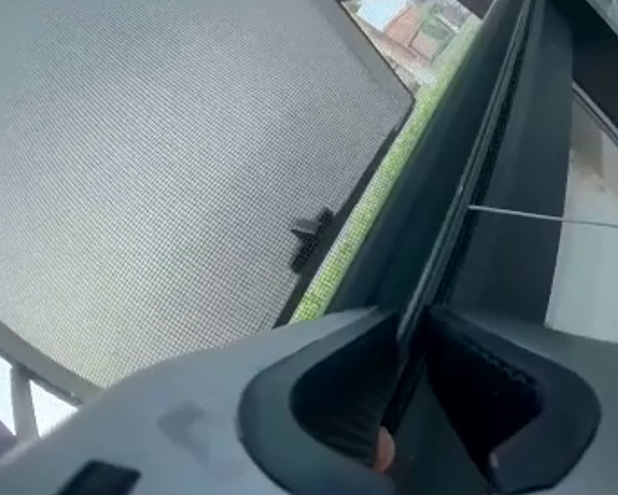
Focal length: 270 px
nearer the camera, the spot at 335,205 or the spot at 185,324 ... spot at 185,324
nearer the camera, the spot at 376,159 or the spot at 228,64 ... spot at 228,64
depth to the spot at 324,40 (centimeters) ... 45.1
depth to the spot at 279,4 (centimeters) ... 40.5
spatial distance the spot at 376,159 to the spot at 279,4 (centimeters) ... 36.6
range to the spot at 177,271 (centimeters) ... 41.8
